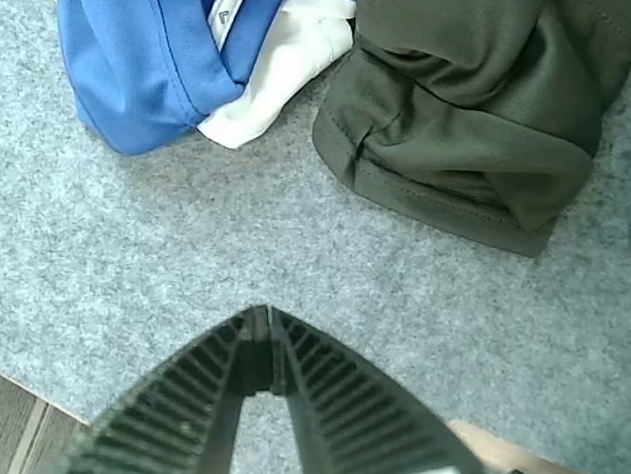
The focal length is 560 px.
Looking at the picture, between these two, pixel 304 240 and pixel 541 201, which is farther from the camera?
pixel 304 240

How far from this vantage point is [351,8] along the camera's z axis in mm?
228

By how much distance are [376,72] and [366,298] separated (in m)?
0.099

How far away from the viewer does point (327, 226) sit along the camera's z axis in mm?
256

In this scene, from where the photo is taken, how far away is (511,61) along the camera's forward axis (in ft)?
0.642

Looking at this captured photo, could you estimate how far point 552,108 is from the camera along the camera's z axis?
0.644 ft

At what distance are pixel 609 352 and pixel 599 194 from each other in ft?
0.216

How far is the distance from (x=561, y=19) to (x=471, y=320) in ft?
0.408

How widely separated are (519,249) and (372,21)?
0.363 ft

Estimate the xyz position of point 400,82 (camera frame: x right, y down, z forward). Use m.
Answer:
(0.035, -0.064, 0.231)

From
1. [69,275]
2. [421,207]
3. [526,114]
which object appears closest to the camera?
[526,114]

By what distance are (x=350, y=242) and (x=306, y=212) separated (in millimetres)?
24

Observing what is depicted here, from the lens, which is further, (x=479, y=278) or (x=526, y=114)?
(x=479, y=278)

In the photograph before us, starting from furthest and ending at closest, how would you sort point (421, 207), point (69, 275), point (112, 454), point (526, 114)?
1. point (69, 275)
2. point (421, 207)
3. point (526, 114)
4. point (112, 454)

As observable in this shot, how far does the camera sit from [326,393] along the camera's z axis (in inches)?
3.87

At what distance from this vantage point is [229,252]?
0.872 feet

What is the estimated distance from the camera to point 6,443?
1108 mm

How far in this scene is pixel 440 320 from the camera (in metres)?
0.249

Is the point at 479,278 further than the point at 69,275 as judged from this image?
No

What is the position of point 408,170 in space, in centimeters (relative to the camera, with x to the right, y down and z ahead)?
(3.8, -2.7, 23.1)

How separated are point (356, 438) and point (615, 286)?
0.622ft

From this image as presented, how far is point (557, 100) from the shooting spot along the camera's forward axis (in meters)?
0.196

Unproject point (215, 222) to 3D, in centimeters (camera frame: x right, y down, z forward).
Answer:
(-4.8, -0.7, 26.6)
